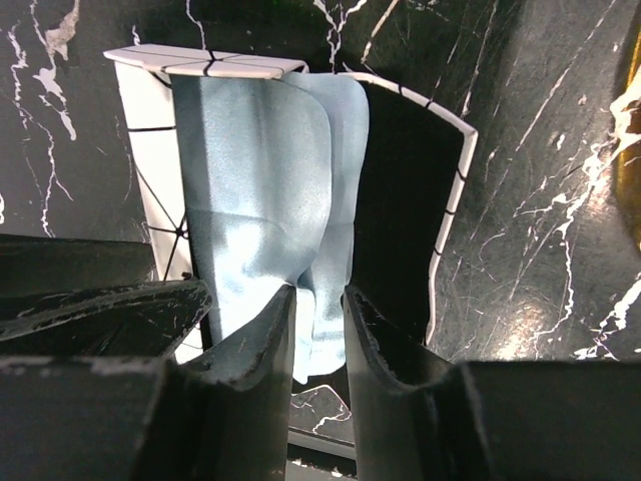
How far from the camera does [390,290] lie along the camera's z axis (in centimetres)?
13.9

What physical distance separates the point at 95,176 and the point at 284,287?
0.093 metres

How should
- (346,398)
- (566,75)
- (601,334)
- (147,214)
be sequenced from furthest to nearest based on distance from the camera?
(346,398) > (601,334) > (147,214) > (566,75)

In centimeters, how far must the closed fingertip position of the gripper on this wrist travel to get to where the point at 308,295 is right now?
0.6

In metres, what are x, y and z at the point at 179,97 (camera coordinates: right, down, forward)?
(-0.041, -0.042, 0.111)

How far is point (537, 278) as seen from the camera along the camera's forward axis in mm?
144

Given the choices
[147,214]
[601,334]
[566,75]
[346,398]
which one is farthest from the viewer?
[346,398]

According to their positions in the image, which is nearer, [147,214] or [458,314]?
[147,214]

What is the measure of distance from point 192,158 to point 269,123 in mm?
29

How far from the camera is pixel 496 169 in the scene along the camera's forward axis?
0.124m

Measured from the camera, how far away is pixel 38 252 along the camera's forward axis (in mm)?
123

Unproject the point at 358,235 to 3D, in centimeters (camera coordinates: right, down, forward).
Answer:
(1.2, -0.3, 13.9)

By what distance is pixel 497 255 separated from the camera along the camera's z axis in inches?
5.58

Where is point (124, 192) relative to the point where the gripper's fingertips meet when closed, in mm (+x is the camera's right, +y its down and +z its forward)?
(-82, -41, 15)

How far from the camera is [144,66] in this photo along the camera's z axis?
100mm

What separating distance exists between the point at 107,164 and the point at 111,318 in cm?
7.8

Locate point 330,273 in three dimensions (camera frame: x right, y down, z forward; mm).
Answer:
(2, 11, 149)

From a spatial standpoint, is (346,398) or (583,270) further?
(346,398)

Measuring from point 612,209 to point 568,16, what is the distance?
0.061m

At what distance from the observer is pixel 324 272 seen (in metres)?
0.148

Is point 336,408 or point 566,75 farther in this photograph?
point 336,408

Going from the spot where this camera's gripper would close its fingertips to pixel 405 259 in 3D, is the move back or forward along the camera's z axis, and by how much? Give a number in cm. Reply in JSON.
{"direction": "back", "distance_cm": 2.0}

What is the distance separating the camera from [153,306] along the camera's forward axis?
0.120 metres

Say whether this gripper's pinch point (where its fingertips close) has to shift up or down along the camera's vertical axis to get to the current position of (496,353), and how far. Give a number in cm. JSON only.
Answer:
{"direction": "down", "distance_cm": 2.8}

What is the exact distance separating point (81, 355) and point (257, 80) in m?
0.090

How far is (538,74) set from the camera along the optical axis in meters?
0.106

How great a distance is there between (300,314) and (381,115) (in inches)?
3.29
